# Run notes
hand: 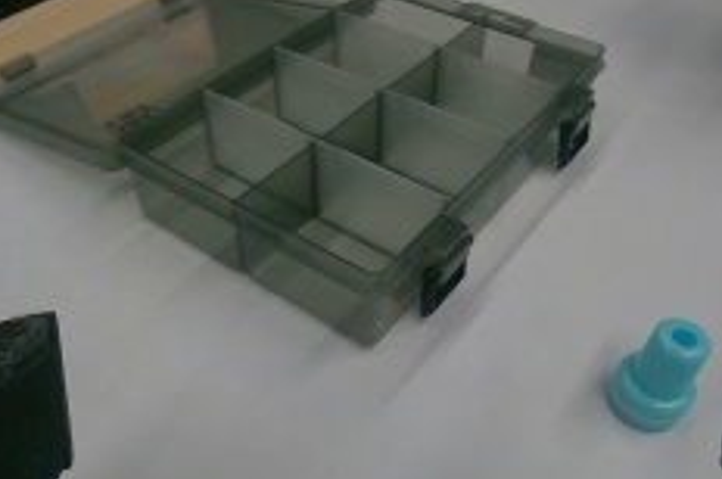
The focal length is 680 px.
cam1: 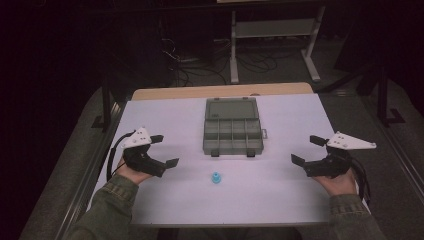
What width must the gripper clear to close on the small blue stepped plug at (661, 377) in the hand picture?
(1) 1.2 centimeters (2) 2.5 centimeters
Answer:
2
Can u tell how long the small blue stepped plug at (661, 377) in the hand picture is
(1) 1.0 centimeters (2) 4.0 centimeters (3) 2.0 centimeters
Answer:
2
